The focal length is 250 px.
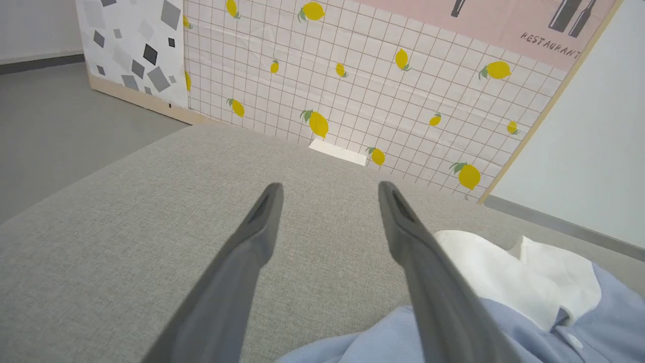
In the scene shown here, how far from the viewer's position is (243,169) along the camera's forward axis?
340 millimetres

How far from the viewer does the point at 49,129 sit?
897 millimetres

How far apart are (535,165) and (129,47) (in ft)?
5.793

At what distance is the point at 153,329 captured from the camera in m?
0.167

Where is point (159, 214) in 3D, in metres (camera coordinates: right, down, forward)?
(-0.167, 0.044, 0.249)

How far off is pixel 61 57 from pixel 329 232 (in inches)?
76.36

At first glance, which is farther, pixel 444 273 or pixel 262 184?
pixel 262 184

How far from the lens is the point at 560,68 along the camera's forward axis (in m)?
0.681

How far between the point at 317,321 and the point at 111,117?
130.2 centimetres

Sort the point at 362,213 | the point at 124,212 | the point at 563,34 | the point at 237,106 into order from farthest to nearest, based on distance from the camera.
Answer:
1. the point at 237,106
2. the point at 563,34
3. the point at 362,213
4. the point at 124,212

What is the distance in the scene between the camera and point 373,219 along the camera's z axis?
0.309 m

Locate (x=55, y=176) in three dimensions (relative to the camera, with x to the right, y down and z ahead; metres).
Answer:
(-0.835, 0.016, 0.727)

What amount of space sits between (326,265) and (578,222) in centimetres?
146.0

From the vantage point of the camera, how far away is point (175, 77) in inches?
39.28

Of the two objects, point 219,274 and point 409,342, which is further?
point 409,342

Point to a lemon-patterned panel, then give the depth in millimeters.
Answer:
(378, 75), 811 millimeters

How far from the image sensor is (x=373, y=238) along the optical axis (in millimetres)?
281

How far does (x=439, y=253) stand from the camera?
0.229ft
